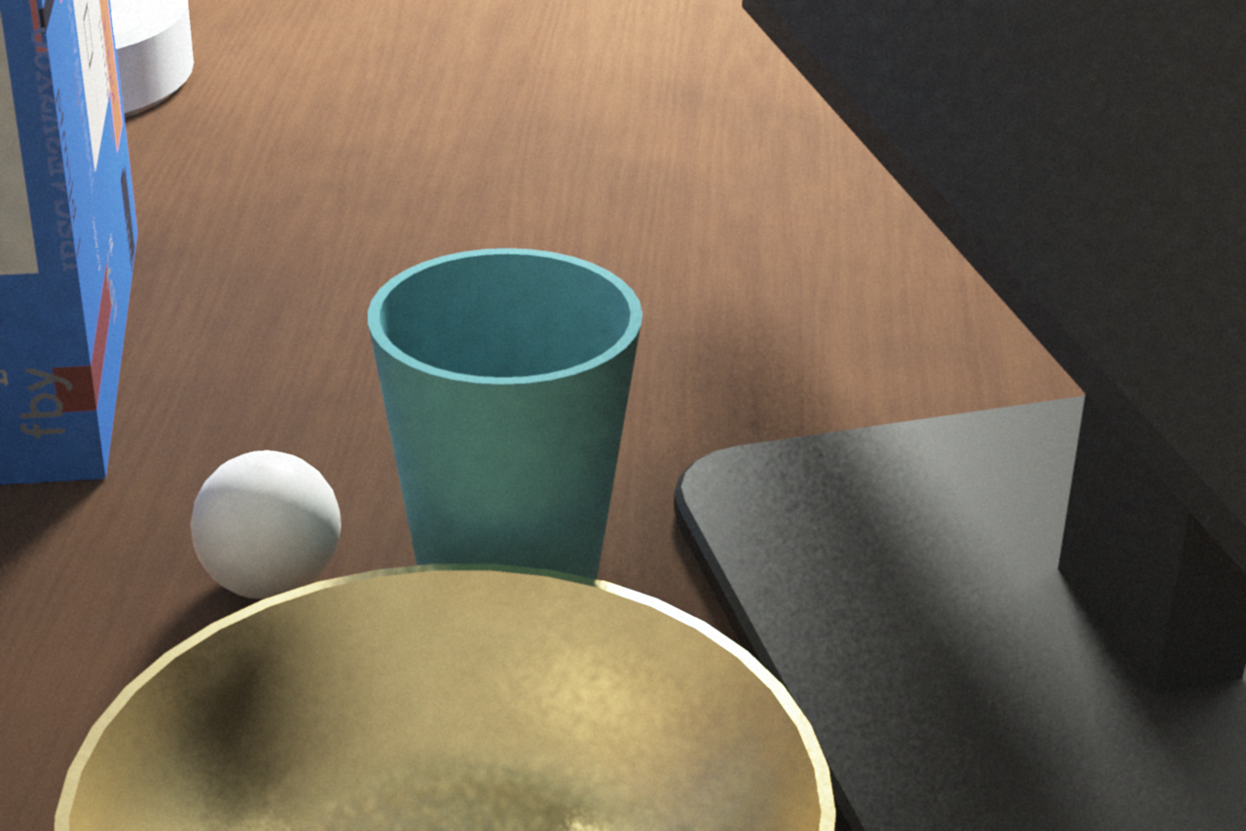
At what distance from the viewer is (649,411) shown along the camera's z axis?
2.182ft

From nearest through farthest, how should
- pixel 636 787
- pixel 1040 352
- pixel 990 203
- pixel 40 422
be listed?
1. pixel 636 787
2. pixel 990 203
3. pixel 40 422
4. pixel 1040 352

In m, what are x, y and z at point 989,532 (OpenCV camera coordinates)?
(0.102, 0.033, 0.596)

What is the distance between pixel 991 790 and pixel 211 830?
0.18 metres

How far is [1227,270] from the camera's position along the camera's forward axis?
457 mm

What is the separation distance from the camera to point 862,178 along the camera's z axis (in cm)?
80.8

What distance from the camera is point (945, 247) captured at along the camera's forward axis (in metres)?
0.76

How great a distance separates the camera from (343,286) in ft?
2.39

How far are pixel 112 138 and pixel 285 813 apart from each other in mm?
280

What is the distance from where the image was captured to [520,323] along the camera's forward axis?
22.95 inches

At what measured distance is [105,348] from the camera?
0.64m

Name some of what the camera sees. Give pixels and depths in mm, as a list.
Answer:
- cup (506, 435): 528 mm

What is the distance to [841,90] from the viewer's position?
66.4 cm

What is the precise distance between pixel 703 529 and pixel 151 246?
26.2 cm

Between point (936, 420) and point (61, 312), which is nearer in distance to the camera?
point (61, 312)

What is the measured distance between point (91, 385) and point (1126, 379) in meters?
0.29

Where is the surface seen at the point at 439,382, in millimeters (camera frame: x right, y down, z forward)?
(-45, -8, 522)

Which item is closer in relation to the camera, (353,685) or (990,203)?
(353,685)
